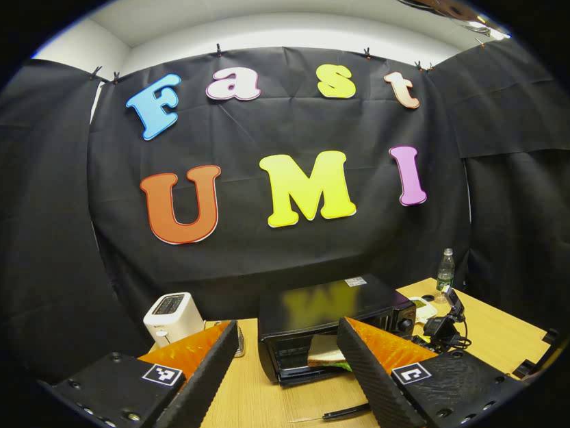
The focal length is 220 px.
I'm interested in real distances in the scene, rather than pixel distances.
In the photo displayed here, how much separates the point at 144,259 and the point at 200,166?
421 mm

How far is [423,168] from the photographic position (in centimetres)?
78.6

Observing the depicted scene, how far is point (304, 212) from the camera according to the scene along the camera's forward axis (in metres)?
0.730

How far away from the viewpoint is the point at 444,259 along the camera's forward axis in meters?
0.523

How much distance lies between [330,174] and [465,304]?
0.701 m

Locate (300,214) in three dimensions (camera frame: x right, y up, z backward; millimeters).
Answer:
(50, 0, -728)

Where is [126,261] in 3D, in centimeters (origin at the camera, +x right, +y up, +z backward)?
(-58.0, -18.1, -62.7)

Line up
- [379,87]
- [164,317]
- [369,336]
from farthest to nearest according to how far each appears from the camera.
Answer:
[379,87] → [164,317] → [369,336]

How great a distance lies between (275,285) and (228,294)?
6.52 inches

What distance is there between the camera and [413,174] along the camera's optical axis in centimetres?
77.8

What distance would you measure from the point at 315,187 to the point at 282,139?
0.227m

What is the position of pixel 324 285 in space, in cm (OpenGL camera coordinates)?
(10.0, -20.4, -51.5)

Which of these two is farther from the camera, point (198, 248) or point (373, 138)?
point (373, 138)

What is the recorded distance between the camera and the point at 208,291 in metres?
0.671

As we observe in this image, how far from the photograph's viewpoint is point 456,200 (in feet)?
2.653

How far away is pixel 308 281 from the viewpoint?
2.357ft

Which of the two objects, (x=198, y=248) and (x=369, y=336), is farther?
(x=198, y=248)

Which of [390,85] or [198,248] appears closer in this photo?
[198,248]

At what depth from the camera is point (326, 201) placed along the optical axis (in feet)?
2.433

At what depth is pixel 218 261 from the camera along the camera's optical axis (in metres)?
0.678

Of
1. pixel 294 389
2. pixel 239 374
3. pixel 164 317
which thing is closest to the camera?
pixel 294 389

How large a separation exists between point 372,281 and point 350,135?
608 mm

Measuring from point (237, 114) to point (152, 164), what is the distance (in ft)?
1.193
